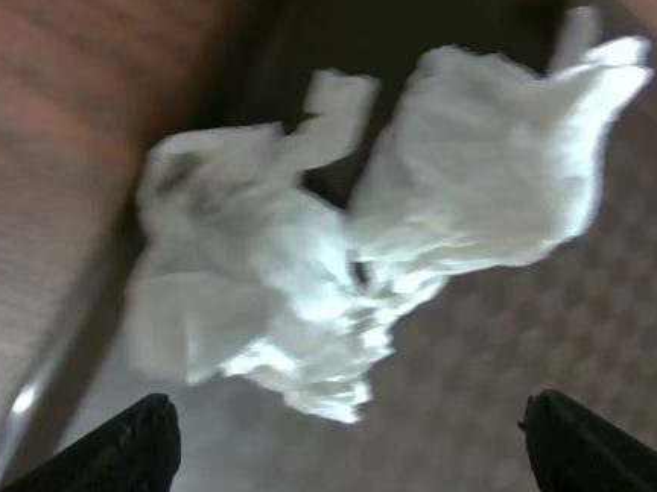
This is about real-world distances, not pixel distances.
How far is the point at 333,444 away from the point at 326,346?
53mm

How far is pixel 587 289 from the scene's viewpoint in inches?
8.21

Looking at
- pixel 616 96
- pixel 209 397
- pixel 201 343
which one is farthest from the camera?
pixel 209 397

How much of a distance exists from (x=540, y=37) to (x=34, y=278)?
19.3 centimetres

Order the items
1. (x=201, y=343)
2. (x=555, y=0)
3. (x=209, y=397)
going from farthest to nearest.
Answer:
(x=555, y=0)
(x=209, y=397)
(x=201, y=343)

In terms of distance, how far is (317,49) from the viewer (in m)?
0.16

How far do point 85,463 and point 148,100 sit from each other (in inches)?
4.25

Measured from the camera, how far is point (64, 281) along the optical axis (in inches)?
5.80

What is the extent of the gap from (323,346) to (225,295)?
4.9 centimetres

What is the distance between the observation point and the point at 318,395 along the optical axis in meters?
0.15

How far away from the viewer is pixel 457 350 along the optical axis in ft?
0.63

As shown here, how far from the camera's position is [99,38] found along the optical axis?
0.14 metres

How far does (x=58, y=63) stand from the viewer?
0.457 ft

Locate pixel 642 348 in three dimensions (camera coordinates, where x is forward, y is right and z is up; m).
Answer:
(0.224, 0.148, -0.048)

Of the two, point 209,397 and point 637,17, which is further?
point 637,17

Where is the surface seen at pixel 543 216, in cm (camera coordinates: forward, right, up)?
(13.1, 5.8, 0.8)

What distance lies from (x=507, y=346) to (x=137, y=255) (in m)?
0.14

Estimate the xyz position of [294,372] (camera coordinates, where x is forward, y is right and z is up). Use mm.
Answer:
(145, -10, -37)

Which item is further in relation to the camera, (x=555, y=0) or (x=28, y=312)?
(x=555, y=0)

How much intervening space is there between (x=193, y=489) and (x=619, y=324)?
0.19 m

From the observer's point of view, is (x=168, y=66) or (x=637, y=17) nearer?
(x=168, y=66)

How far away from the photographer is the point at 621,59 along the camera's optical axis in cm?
13.1

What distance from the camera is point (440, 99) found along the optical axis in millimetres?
158
